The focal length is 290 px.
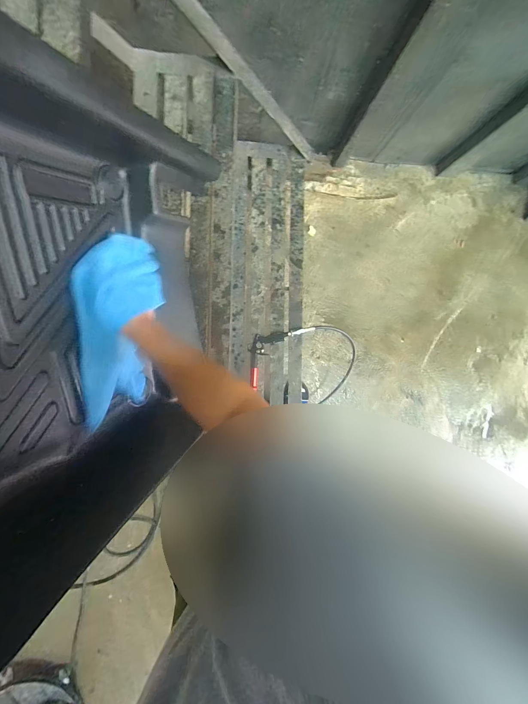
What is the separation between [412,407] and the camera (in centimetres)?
144.2

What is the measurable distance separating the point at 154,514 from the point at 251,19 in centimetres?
171.0

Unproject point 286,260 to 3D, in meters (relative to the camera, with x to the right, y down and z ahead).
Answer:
(0.083, -0.330, 1.061)

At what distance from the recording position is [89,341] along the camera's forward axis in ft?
1.592

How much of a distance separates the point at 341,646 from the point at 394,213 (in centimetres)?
159.8

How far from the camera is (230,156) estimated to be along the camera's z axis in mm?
748

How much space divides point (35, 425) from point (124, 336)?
0.594ft

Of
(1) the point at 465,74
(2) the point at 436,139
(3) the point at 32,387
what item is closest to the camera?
(3) the point at 32,387

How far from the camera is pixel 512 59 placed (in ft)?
2.888

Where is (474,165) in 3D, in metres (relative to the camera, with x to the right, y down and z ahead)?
(0.971, -0.858, 1.357)

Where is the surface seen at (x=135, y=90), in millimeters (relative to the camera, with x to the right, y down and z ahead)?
(-321, -649, 731)

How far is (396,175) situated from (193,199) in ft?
3.663

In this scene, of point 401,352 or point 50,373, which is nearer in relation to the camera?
point 50,373

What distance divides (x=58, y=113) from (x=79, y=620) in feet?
5.712

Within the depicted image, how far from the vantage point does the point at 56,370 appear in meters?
0.455

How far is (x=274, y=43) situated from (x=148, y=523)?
1749 mm

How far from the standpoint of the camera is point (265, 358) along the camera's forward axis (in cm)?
106.3

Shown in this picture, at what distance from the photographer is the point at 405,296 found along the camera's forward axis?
1380 mm

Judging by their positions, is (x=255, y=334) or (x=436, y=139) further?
(x=436, y=139)

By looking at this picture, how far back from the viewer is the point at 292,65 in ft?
3.011

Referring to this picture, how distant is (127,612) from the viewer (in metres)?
1.254

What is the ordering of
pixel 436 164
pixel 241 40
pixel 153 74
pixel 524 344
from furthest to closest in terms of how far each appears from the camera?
pixel 524 344 → pixel 436 164 → pixel 241 40 → pixel 153 74

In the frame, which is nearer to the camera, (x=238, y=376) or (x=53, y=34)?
(x=53, y=34)
